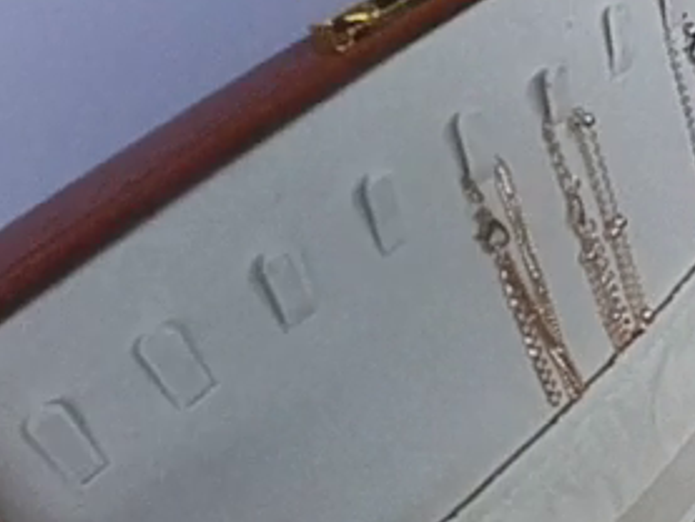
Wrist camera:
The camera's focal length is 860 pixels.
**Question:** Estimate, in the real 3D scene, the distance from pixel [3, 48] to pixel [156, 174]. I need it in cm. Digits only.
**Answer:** 27.7

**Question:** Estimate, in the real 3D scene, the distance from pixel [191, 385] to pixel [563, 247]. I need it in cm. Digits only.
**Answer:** 9.7

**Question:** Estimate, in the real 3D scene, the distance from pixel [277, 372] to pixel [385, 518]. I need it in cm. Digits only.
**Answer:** 4.9

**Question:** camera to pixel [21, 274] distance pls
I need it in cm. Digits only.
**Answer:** 13.3

